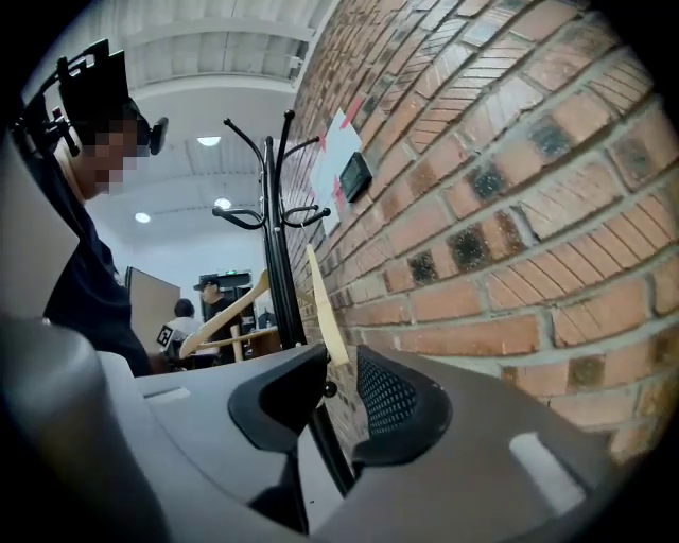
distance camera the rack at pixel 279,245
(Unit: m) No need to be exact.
The rack at pixel 279,245 sits about 0.33 metres away.
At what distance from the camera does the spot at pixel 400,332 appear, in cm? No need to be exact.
It's about 29 centimetres away.
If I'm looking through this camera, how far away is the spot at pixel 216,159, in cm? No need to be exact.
Depth: 346 centimetres.
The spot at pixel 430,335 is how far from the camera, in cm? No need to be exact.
Its depth is about 23 centimetres.
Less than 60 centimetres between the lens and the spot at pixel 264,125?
No.
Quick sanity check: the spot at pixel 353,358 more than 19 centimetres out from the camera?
Yes.
